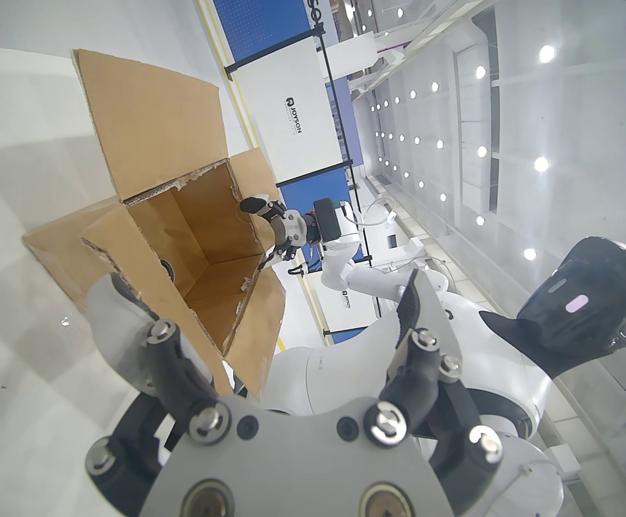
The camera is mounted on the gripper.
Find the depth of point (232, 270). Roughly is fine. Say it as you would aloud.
Five hundred forty-five millimetres.
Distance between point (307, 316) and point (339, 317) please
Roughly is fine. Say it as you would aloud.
Five hundred seventy-nine millimetres.
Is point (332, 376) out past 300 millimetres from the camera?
Yes.
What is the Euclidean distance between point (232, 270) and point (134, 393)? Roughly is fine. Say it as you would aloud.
Two hundred eighty-nine millimetres.
